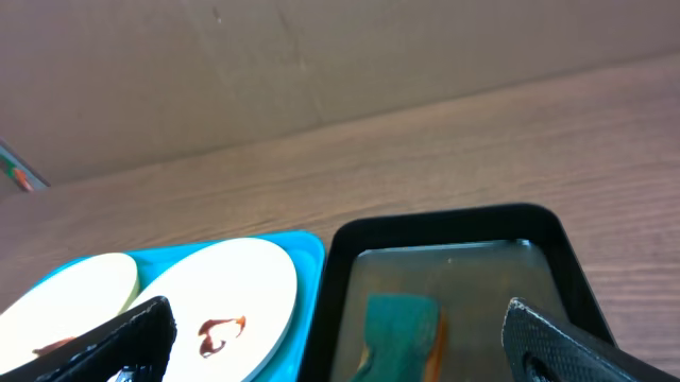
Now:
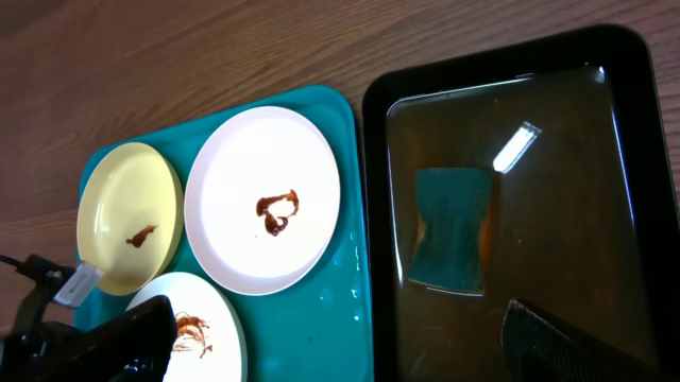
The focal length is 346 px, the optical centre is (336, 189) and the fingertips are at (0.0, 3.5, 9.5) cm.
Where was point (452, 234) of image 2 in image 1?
[394, 358]
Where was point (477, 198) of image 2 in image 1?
[423, 324]
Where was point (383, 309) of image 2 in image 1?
out of view
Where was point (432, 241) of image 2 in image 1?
[373, 367]
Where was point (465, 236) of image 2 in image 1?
[408, 364]
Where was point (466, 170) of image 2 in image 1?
[415, 296]
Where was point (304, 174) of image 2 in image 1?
[261, 300]
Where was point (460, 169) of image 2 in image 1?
[409, 295]
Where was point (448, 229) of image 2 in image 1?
[391, 353]
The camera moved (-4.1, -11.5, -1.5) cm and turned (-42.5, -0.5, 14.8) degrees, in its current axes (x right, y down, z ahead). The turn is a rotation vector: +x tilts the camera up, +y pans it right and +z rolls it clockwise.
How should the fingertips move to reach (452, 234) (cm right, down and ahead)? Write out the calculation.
Match in image 1: (394, 358)
Lens distortion: small
With the camera's turn undone = (394, 358) rotated by (42.5, 0.5, -14.8) degrees = (400, 69)
Disparity in y = 69 - 234 = -165 px
Pixels from centre = 69 - 189 = -120 px
Depth = (focal length * move down - pixels from centre * move ahead) / disparity = (346 * (-11.5) - (-120) * (-1.5)) / (-165) = (-3979 - 180) / (-165) = -4159 / (-165) = 25.2 cm
Right of the camera = (x - centre x) * depth / focal length = (452 - 336) * 25.2 / 346 = 8.4 cm
Down from the camera = (y - centre y) * depth / focal length = (234 - 189) * 25.2 / 346 = 3.3 cm
From the fingertips = (right, down, depth) - fingertips = (8.4, 3.3, 25.2) - (0.0, 3.5, 9.5) = (8.4, -0.2, 15.7) cm
Between the fingers? no
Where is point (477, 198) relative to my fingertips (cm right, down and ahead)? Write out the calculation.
Match in image 1: (423, 324)
Lens distortion: small
With the camera's turn undone = (423, 324) rotated by (42.5, 0.5, -14.8) degrees = (426, 29)
Disparity in y = 29 - 198 = -169 px
Pixels from centre = 29 - 189 = -160 px
Depth = (focal length * move down - pixels from centre * move ahead) / disparity = (346 * (-11.5) - (-160) * (-1.5)) / (-169) = (-3979 - 240) / (-169) = -4219 / (-169) = 25.0 cm
Right of the camera = (x - centre x) * depth / focal length = (477 - 336) * 25.0 / 346 = 10.2 cm
Down from the camera = (y - centre y) * depth / focal length = (198 - 189) * 25.0 / 346 = 0.7 cm
From the fingertips = (right, down, depth) - fingertips = (10.2, 0.7, 25.0) - (0.0, 3.5, 9.5) = (10.2, -2.8, 15.5) cm
Between the fingers? no
